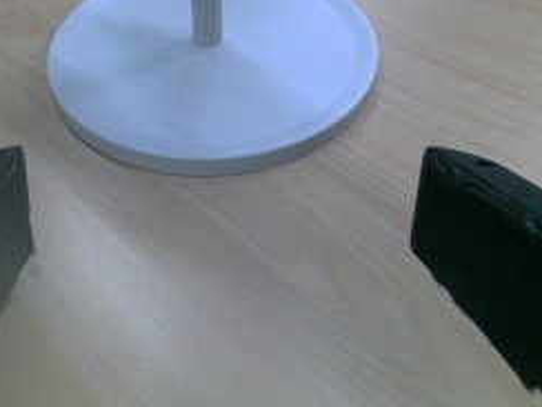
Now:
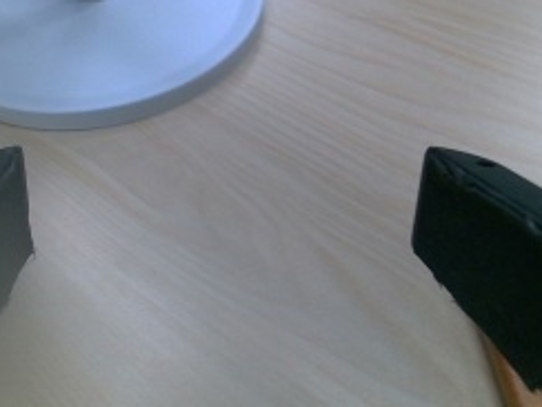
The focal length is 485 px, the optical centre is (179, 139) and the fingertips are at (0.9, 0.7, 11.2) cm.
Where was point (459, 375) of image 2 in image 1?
out of view
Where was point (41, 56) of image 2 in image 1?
[159, 98]
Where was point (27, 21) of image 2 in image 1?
[142, 61]
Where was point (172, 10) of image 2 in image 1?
[287, 60]
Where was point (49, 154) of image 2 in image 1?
[173, 200]
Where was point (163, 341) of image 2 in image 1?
out of view
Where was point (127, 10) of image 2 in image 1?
[243, 57]
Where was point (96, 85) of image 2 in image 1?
[217, 133]
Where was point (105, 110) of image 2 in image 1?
[225, 158]
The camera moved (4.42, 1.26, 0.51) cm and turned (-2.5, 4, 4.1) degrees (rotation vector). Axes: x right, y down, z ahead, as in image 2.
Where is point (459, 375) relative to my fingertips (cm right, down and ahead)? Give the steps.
Match in image 1: out of view, so can't triangulate
Depth ≈ 15.9 cm
Right of the camera = (x - centre x) · depth / focal length = (459 - 179) · 15.9 / 485 = 9.2 cm
Down from the camera = (y - centre y) · depth / focal length = (375 - 139) · 15.9 / 485 = 7.7 cm
Offset = (right, down, depth) - fingertips = (9.2, 7.7, 15.9) - (0.9, 0.7, 11.2) = (8.3, 7.0, 4.7) cm
If I closed now, would that point be between the fingertips? no
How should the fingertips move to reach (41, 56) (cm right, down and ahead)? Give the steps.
Match in image 1: (159, 98)
Lens distortion: small
Corrected for the turn = (159, 98) rotated by (2.5, -4, -4.1) degrees = (121, 79)
Parallax in x = 121 - 41 = 80 px
Pixels from centre = 121 - 179 = -58 px
Depth = (focal length · move right - pixels from centre · move ahead) / parallax = (485 · 4.42 - (-58) · 0.51) / 80 = (2143.7 - (-29.58)) / 80 = 2173.28 / 80 = 27.2 cm
Right of the camera = (x - centre x) · depth / focal length = (41 - 179) · 27.2 / 485 = -7.7 cm
Down from the camera = (y - centre y) · depth / focal length = (56 - 139) · 27.2 / 485 = -4.7 cm
Offset = (right, down, depth) - fingertips = (-7.7, -4.7, 27.2) - (0.9, 0.7, 11.2) = (-8.6, -5.4, 16.0) cm
If I closed now, would that point be between the fingertips? no
